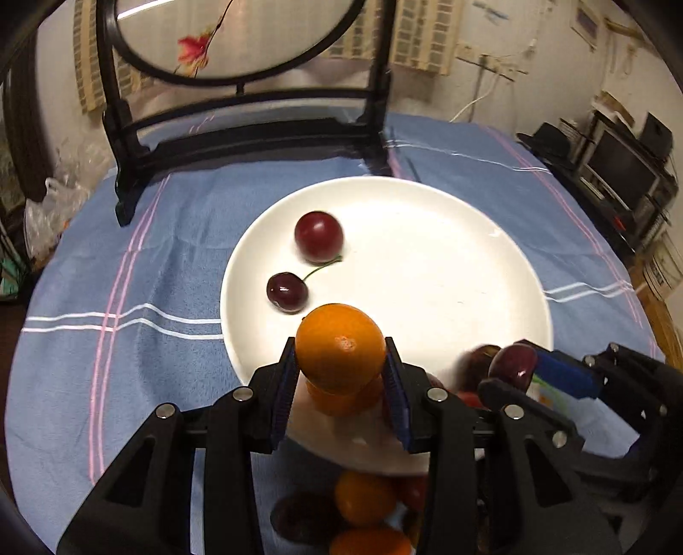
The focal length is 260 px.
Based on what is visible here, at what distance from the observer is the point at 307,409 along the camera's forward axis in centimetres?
13.5

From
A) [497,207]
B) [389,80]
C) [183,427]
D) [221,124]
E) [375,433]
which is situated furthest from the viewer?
[221,124]

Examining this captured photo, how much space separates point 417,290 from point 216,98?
305 mm

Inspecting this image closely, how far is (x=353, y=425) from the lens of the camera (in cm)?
13.5

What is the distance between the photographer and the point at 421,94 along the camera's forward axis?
0.833m

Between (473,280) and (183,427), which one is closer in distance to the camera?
(183,427)

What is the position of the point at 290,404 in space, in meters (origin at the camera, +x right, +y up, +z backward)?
(-0.019, -0.047, -0.091)

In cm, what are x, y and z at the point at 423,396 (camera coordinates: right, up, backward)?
(2.7, -3.7, -7.6)

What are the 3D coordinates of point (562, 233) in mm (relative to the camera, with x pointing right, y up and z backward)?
(350, 73, -295)

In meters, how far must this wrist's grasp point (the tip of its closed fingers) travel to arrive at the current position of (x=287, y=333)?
0.059

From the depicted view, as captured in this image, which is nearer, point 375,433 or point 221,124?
point 375,433

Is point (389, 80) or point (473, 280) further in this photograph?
point (389, 80)

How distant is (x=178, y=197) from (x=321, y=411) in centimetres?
27.8

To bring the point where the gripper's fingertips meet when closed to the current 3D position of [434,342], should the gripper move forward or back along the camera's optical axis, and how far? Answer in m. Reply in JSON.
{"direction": "forward", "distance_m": 0.051}

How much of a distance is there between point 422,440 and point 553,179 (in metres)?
0.611

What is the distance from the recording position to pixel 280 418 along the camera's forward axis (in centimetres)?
7.6

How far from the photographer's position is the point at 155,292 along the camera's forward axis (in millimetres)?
172

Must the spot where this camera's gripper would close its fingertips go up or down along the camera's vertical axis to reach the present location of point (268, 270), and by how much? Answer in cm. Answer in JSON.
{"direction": "up", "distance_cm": 4.2}

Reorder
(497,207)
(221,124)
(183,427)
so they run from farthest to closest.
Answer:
(221,124), (497,207), (183,427)

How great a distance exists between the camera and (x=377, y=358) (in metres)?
0.101

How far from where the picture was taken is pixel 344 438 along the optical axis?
0.124 metres

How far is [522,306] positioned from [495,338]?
0.131 feet

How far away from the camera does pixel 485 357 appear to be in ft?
0.477

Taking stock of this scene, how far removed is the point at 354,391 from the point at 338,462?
43 mm

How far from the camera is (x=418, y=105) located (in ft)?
2.862

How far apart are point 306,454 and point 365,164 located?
0.343 m

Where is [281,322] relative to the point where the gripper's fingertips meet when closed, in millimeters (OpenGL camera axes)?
(-41, 5, -51)
